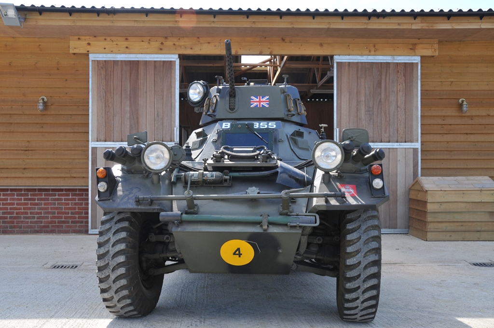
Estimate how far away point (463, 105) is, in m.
10.488
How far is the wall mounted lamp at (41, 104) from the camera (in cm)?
1023.4
